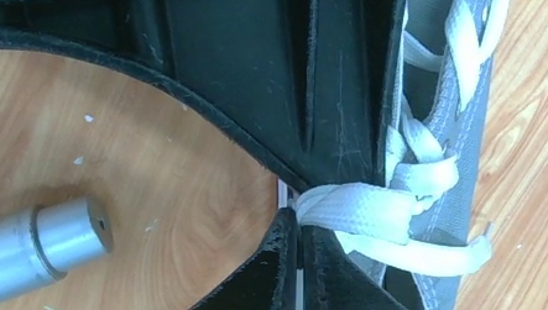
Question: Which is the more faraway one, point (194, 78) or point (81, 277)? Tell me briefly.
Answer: point (81, 277)

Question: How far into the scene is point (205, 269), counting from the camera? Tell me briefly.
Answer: Maybe 23.8 centimetres.

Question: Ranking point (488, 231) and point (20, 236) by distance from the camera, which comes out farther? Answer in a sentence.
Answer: The farther one is point (488, 231).

